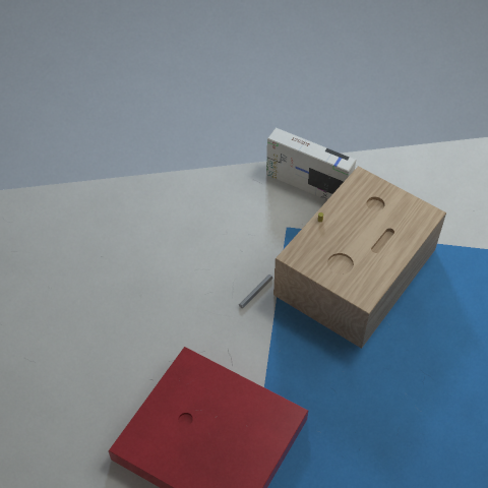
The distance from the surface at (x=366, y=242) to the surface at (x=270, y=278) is 10.5 centimeters.
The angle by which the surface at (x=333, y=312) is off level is 90 degrees.
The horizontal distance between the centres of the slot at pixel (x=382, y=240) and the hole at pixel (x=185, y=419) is 24.0 centimeters.
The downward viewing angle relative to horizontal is 53 degrees.
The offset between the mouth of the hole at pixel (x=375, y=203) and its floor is 0.5 centimeters.
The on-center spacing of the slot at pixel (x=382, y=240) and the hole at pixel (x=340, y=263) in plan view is 5.0 centimeters.
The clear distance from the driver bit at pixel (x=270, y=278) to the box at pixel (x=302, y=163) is 11.7 centimeters.
